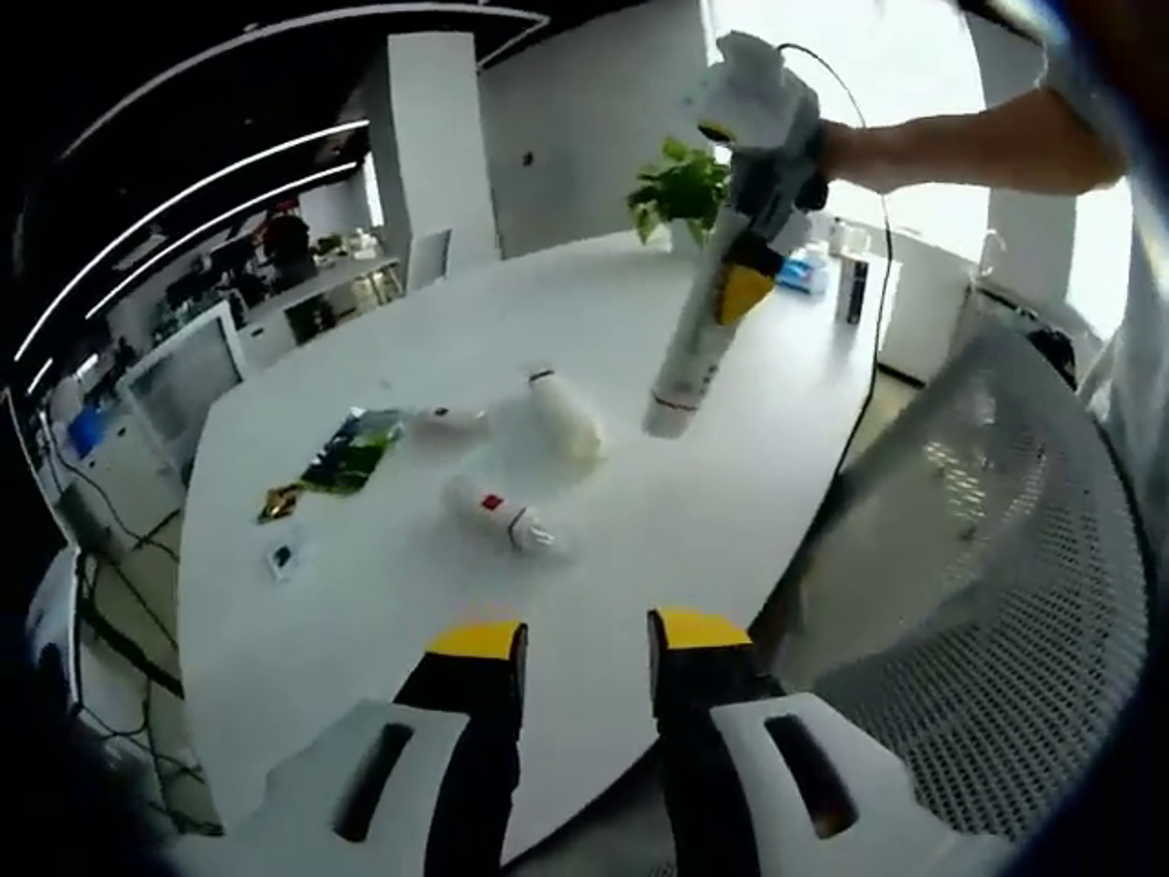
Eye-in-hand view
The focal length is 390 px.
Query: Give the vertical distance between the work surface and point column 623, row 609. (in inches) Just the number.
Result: 0.0
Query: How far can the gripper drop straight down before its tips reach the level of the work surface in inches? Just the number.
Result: 5.2
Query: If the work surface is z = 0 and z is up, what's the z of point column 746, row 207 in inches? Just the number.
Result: 9.0
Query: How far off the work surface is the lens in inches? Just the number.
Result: 9.8
